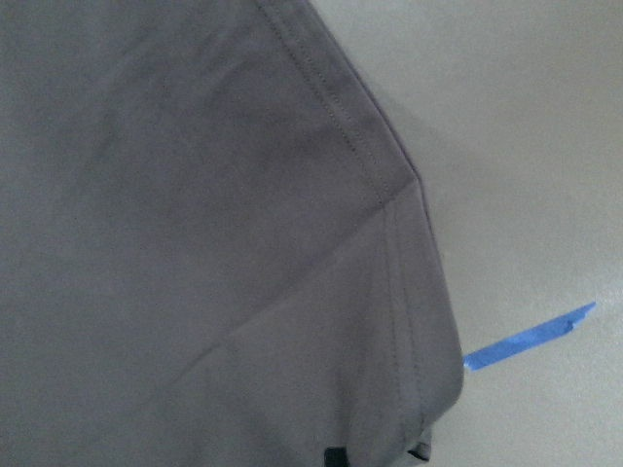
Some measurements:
As far as I can tell, pixel 311,331 is 0.242 meters from the camera.
The z-distance from the camera to pixel 215,222 is 0.249 meters.
A straight line from pixel 3,299 to pixel 208,450 would be 0.157 meters long.
Relative to the camera, pixel 208,450 sits at a depth of 0.256 meters.
The direct distance between pixel 311,331 and pixel 516,408 works out to 0.116 meters.
From the lens, pixel 391,222 is about 0.233 meters away.
Seen from the camera, pixel 119,60 lies at a depth of 0.248 meters.
